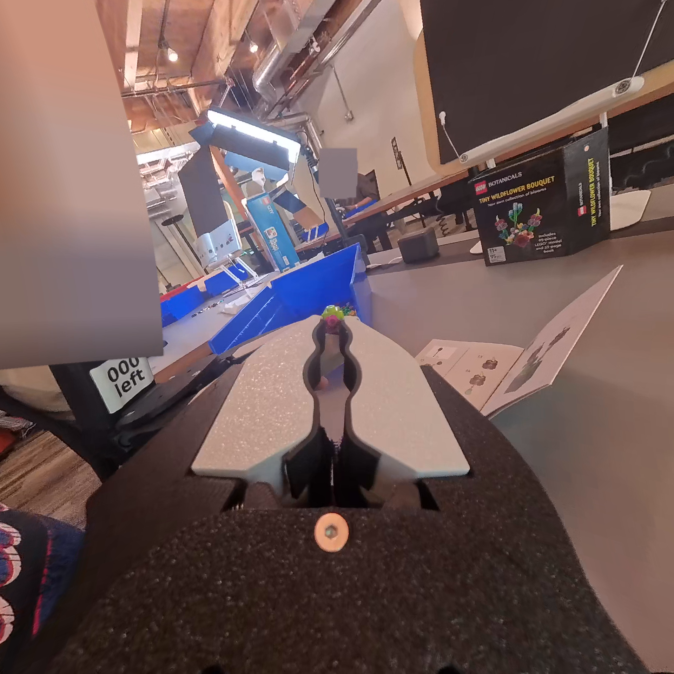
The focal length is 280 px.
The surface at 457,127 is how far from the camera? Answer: 0.478 m from the camera.
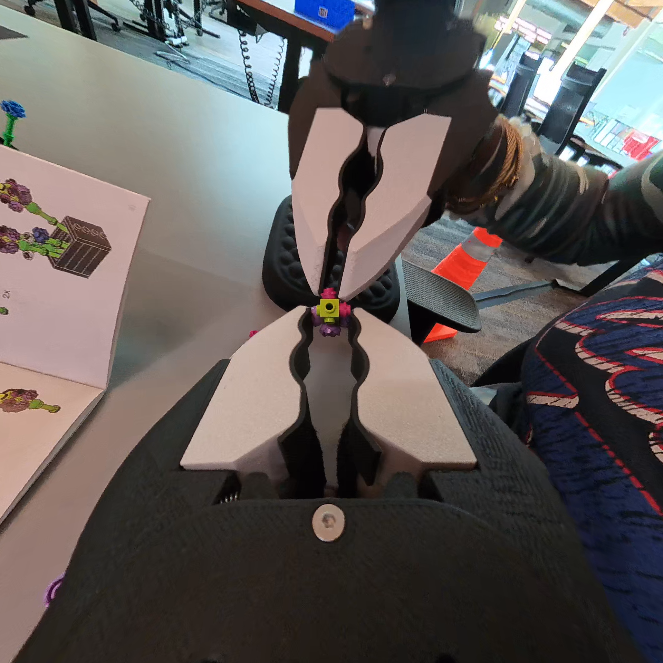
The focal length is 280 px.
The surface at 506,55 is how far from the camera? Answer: 3.994 m from the camera.
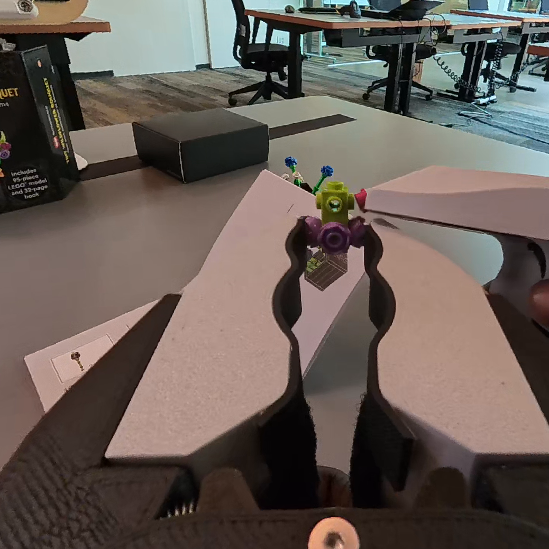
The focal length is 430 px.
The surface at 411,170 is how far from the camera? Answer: 0.524 m from the camera.
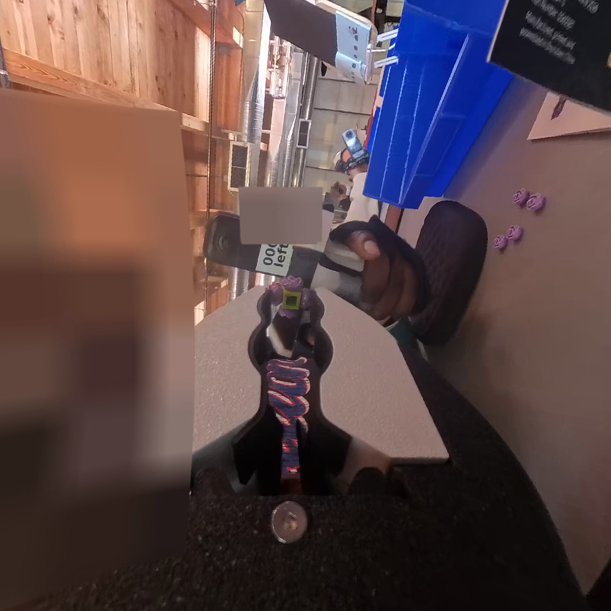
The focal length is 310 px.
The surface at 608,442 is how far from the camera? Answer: 0.109 m from the camera.
